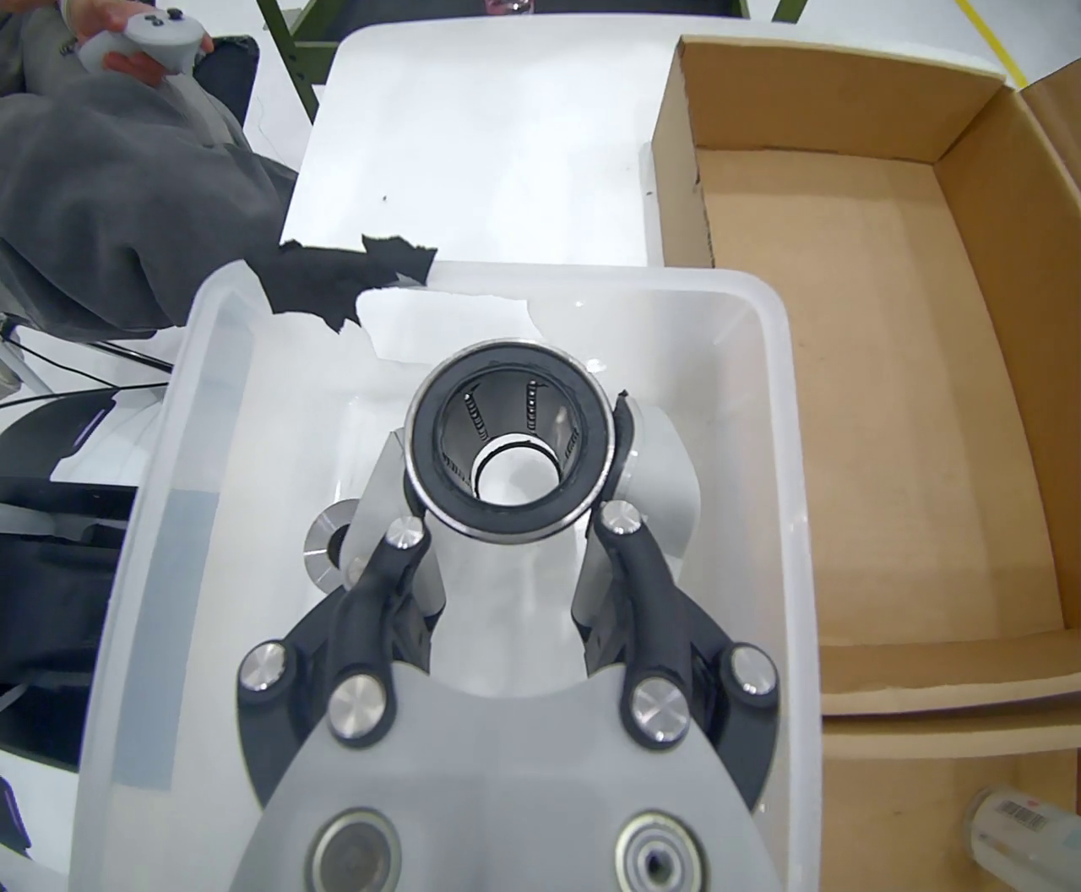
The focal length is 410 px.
Prompt: the cylindrical bearing how wide
A rough figure will do. Don't use digits.
Response: Two inches.

Prompt: So how far away from us is the cylindrical bearing in this picture? A rough figure will do. Don't use digits.
Response: Four inches.

